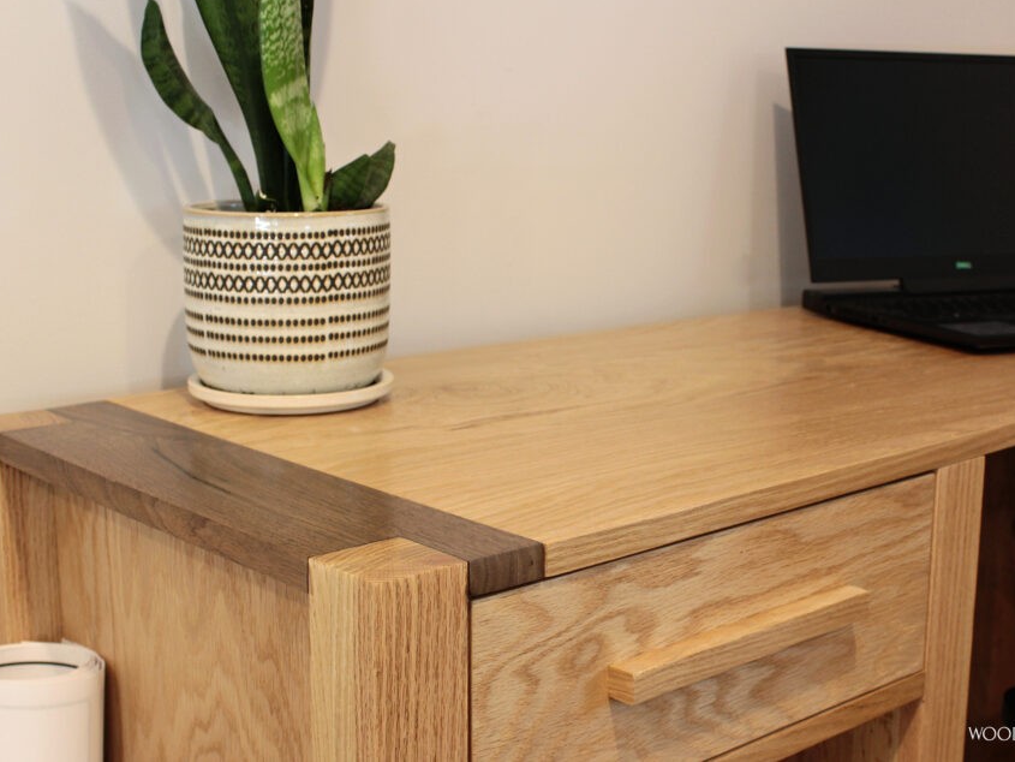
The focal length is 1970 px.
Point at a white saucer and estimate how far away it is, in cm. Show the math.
Position in the image: (291, 399)
Edges: (187, 392), (392, 390)
Size in the image = sqrt((392 - 187)**2 + (392 - 390)**2) = 205 px
Real size ~ 15.3 cm
Distance = focal length * real size / size in the image = 1970 * 15.3 / 205 = 147.0 cm
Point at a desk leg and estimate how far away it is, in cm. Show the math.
Position in the image: (948, 618)
Edges: (933, 758), (967, 460)
Size in the image = sqrt((967 - 933)**2 + (758 - 460)**2) = 300 px
Real size ~ 22.3 cm
Distance = focal length * real size / size in the image = 1970 * 22.3 / 300 = 146.4 cm
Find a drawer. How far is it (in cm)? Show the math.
Position in the image: (706, 635)
Edges: (471, 708), (925, 567)
Size in the image = sqrt((925 - 471)**2 + (708 - 567)**2) = 475 px
Real size ~ 31.0 cm
Distance = focal length * real size / size in the image = 1970 * 31.0 / 475 = 128.6 cm
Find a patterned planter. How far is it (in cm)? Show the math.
Position in the image: (287, 299)
Edges: (184, 290), (388, 309)
Size in the image = sqrt((388 - 184)**2 + (309 - 290)**2) = 205 px
Real size ~ 15.2 cm
Distance = focal length * real size / size in the image = 1970 * 15.2 / 205 = 146.1 cm
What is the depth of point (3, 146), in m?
1.504
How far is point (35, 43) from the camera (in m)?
1.508
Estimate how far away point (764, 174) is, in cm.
210.3
